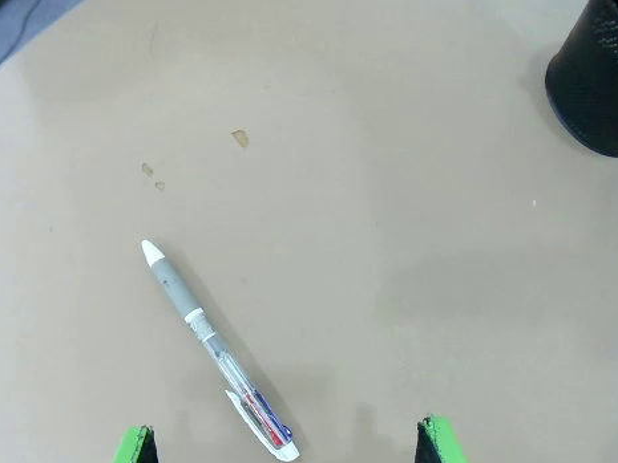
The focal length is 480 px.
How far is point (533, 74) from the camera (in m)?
0.242
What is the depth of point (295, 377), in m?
0.244
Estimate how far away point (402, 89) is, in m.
0.253
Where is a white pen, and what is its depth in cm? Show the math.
Location: (219, 356)
Endpoints: (142, 249), (292, 460)
Size in the image = √((292 − 142)² + (460 − 249)²) = 259 px
Actual size ≈ 13.7 cm
Distance = focal length × actual size / size in the image = 480 × 13.7 / 259 = 25.4 cm
